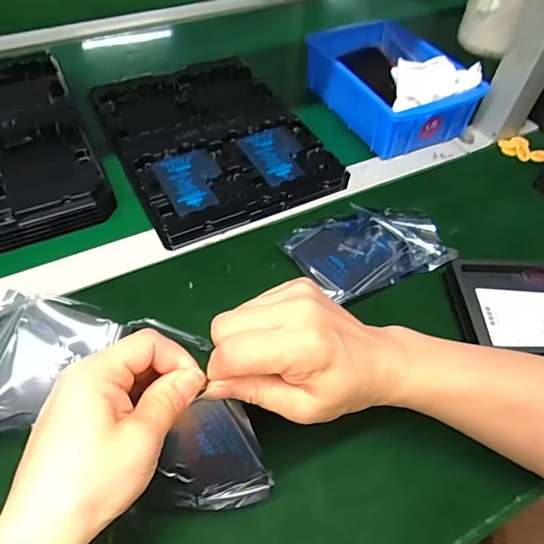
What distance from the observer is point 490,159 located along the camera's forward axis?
0.532 m

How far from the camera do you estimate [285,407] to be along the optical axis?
236mm

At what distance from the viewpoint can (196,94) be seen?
578 millimetres

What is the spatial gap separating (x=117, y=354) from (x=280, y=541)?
15.9 centimetres

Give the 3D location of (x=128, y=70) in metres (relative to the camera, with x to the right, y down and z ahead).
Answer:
(-0.199, -0.281, 0.617)

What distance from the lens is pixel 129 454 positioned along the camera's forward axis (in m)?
0.204

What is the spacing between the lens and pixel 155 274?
0.396m

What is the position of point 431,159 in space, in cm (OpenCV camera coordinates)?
(18.9, -13.3, 52.5)

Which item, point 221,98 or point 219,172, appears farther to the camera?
point 221,98

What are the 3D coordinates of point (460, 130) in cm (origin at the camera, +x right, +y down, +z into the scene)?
(23.2, -17.5, 54.6)

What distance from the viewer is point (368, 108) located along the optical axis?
1.639 feet

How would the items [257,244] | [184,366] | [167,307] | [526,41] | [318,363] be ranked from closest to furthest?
[318,363], [184,366], [167,307], [257,244], [526,41]

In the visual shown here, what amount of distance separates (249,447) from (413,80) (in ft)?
1.537

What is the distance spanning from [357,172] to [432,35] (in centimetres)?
54.8

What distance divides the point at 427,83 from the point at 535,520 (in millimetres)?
535

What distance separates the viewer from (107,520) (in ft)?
0.649

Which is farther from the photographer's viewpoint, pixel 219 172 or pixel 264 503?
pixel 219 172

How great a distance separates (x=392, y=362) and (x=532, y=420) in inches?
3.71

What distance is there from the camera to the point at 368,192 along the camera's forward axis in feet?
1.537

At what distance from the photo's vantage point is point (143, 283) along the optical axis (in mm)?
385

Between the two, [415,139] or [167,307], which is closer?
[167,307]

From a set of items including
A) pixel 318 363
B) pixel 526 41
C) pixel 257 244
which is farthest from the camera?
pixel 526 41

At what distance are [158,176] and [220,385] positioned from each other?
0.990ft
